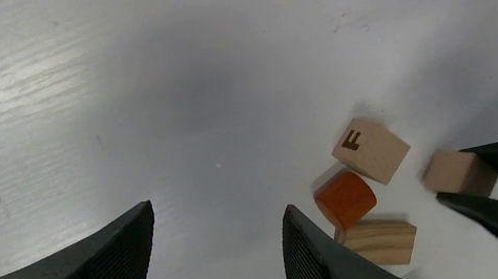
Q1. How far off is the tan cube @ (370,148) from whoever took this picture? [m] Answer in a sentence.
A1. The tan cube @ (370,148) sits 0.254 m from the camera.

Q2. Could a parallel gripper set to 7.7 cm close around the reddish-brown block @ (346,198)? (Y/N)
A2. Y

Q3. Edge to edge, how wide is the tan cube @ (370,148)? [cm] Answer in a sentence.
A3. The tan cube @ (370,148) is roughly 3.9 cm across.

